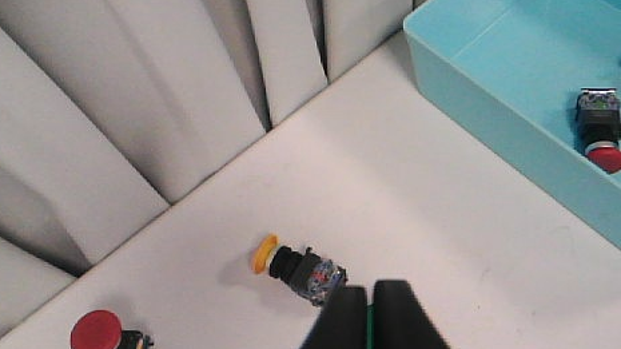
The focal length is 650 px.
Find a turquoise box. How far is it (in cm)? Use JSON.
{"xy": [548, 18], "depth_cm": 69.7}
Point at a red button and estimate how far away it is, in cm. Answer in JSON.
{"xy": [96, 334], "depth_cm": 49.4}
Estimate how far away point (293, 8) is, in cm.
53.9
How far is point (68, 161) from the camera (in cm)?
47.7
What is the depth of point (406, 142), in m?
0.644
